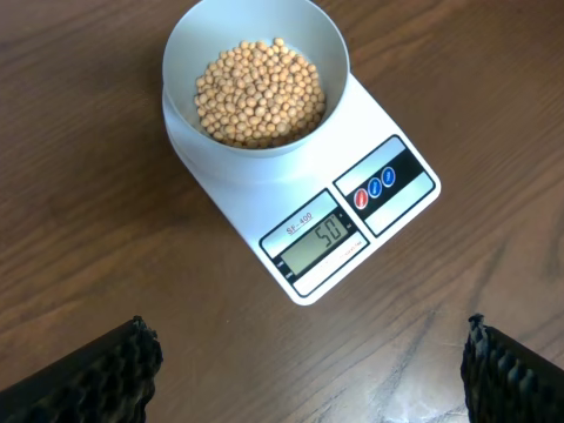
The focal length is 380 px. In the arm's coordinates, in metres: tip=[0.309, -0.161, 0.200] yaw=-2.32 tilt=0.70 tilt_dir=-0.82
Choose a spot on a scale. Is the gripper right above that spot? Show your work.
Scale: at (317, 197)
Going straight down, the gripper lands at: (296, 318)
Offset right in the picture ≈ 0.015 m
Offset up in the picture ≈ 0.090 m
Picture right, in the arm's axes = (cos(yaw), sin(yaw)) = (cos(-2.32), sin(-2.32)) = (-0.681, -0.732)
Picture up, in the arm's axes = (-sin(yaw), cos(yaw)) = (0.732, -0.681)
Move = offset right × picture right + offset up × picture up = 0.015 × (-0.681, -0.732) + 0.090 × (0.732, -0.681) = (0.056, -0.072) m
Target = tip + move = (0.309, -0.161) + (0.056, -0.072) = (0.365, -0.233) m
Length of the move = √(0.056² + (-0.072)²) = 0.091 m
Lined up (within 0.02 m)? 0.091 ≥ 0.02, so no
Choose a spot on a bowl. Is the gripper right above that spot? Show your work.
Bowl: at (221, 22)
Going straight down, the gripper lands at: (296, 318)
Offset right in the picture ≈ -0.058 m
Offset up in the picture ≈ 0.202 m
Picture right, in the arm's axes = (cos(yaw), sin(yaw)) = (cos(-2.32), sin(-2.32)) = (-0.681, -0.732)
Picture up, in the arm's axes = (-sin(yaw), cos(yaw)) = (0.732, -0.681)
Move = offset right × picture right + offset up × picture up = -0.058 × (-0.681, -0.732) + 0.202 × (0.732, -0.681) = (0.187, -0.095) m
Target = tip + move = (0.309, -0.161) + (0.187, -0.095) = (0.496, -0.256) m
Length of the move = √(0.187² + (-0.095)²) = 0.210 m
Lined up (within 0.02 m)? 0.210 ≥ 0.02, so no
